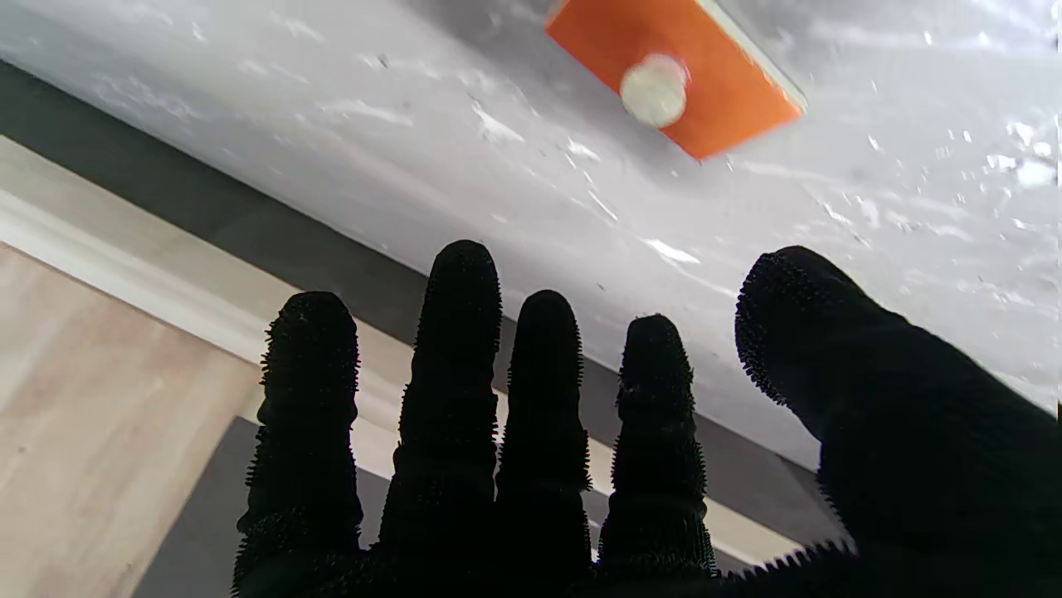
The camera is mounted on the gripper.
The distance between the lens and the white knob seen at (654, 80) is 0.10 metres.
